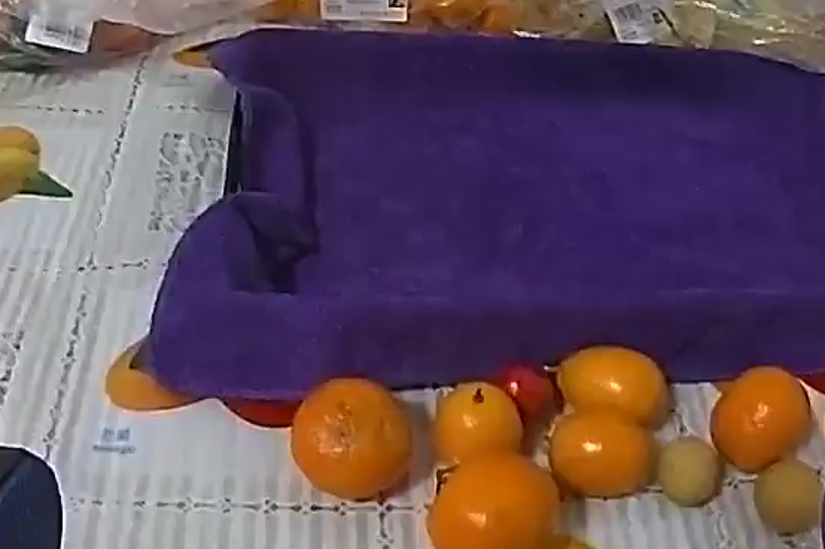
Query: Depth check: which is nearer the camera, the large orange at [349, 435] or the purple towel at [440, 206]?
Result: the large orange
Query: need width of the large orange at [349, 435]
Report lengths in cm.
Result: around 4.1 centimeters
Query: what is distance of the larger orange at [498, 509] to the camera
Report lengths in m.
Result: around 0.275 meters
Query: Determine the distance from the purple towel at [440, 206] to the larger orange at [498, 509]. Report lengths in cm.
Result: around 18.8 centimeters
